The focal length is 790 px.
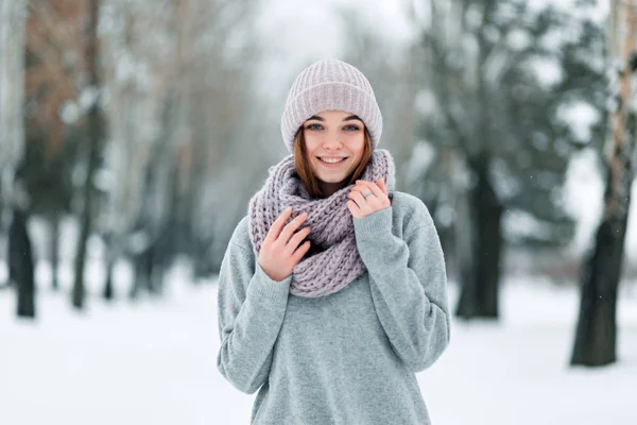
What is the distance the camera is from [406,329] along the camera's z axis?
6.39 feet

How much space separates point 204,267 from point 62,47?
1833cm

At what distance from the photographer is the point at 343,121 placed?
2.08 meters

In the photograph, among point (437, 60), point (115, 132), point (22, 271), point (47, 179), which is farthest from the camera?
point (47, 179)

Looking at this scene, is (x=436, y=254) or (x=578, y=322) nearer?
(x=436, y=254)

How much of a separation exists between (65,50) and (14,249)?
613 centimetres

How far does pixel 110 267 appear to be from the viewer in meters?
17.9

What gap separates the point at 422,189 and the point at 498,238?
5.83 metres

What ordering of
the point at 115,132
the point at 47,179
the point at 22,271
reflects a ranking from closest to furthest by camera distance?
the point at 22,271 → the point at 115,132 → the point at 47,179

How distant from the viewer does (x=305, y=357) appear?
201cm

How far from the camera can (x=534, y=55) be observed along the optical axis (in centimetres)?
1441

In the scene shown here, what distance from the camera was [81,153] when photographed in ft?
73.7

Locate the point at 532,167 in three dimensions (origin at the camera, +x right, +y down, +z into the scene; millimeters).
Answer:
(4188, -883, 15445)

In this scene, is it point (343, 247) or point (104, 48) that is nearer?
point (343, 247)

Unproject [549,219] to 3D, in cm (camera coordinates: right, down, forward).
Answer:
(934, 28, 3192)

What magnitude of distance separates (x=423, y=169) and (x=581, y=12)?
8.28 meters

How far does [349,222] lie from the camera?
6.52 feet

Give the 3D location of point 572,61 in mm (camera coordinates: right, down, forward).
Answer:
(4293, -2554, 13320)

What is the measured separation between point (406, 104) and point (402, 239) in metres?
17.2

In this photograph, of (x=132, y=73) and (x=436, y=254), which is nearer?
(x=436, y=254)

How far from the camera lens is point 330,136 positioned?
2.07m

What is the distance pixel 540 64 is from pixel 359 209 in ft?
43.6

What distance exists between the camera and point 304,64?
28.9 meters
